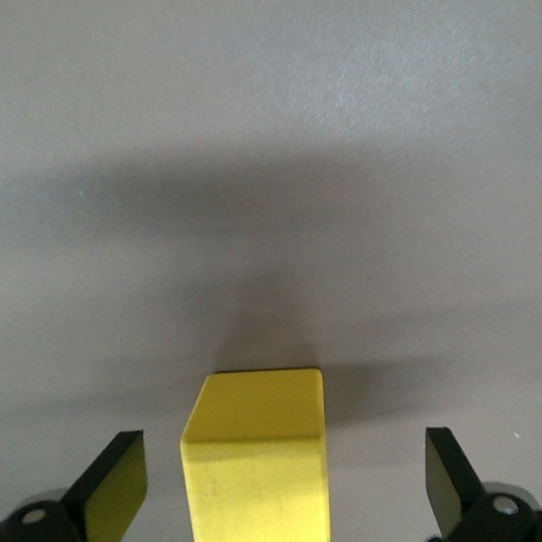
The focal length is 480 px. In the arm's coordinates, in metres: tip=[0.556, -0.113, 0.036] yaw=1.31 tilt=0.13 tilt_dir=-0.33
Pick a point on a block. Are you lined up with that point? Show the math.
Block: pixel (256, 476)
Going straight down, the gripper lands at: (286, 433)
Error right in the picture ≈ -0.010 m
Error up in the picture ≈ -0.013 m
Picture right, in the arm's axes = (cos(yaw), sin(yaw)) = (cos(1.31), sin(1.31)) = (0.258, 0.966)
Picture up, in the arm's axes = (-sin(yaw), cos(yaw)) = (-0.966, 0.258)
Move = error right × picture right + error up × picture up = -0.010 × (0.258, 0.966) + (-0.013) × (-0.966, 0.258) = (0.010, -0.013) m
Goal = tip + move = (0.556, -0.113) + (0.010, -0.013) = (0.566, -0.126) m
Distance to move = √(0.010² + (-0.013)²) = 0.016 m
Lined up (within 0.02 m)? 0.016 < 0.02, so yes
